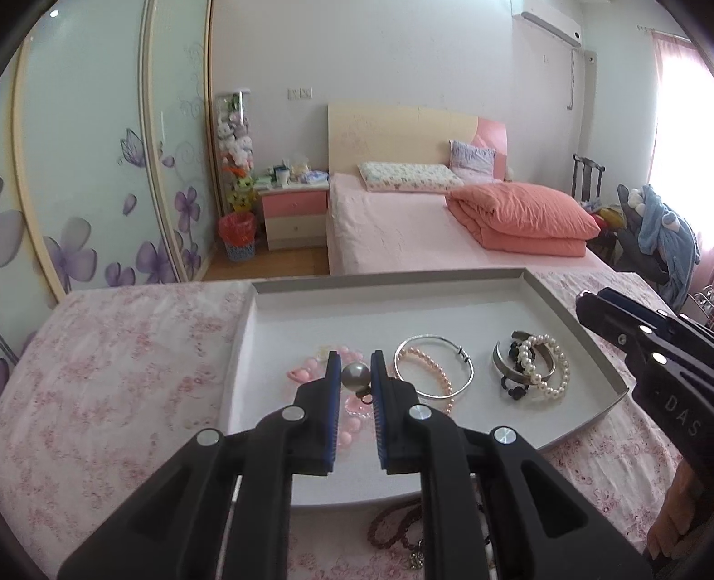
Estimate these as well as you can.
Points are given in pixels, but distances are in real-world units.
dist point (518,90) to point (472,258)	198.6 centimeters.
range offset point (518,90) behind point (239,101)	23.6 centimeters.
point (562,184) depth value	220.8 centimeters.
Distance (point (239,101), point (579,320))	202.5 centimeters.
